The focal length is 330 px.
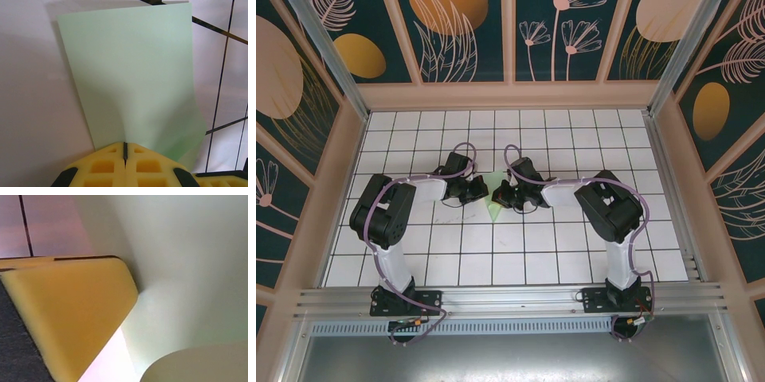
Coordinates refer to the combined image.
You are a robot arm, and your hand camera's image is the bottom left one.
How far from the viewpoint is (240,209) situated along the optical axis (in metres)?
0.073

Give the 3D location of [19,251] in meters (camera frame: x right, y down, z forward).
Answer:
(-0.057, -0.020, 0.180)

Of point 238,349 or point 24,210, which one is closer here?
point 238,349

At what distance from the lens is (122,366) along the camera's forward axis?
12.7 cm

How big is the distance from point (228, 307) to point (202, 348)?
0.055ft

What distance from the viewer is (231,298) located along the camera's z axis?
0.081 m

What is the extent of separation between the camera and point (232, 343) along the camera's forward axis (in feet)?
0.274

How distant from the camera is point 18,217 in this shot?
0.169 metres

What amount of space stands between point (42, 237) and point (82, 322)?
0.253ft

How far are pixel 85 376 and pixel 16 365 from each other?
0.076m

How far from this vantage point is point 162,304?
10.1cm

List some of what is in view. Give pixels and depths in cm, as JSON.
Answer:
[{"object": "paper", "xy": [240, 206], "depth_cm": 7.3}]

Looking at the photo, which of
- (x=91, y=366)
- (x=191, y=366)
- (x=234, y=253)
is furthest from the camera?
(x=91, y=366)

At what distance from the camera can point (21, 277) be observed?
8.0 centimetres

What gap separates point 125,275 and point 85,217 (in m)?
0.033

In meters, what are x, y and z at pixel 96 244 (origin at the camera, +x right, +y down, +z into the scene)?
(-0.010, -0.016, 0.120)

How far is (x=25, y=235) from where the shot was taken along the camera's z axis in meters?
0.168

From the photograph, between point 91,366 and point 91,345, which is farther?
point 91,366
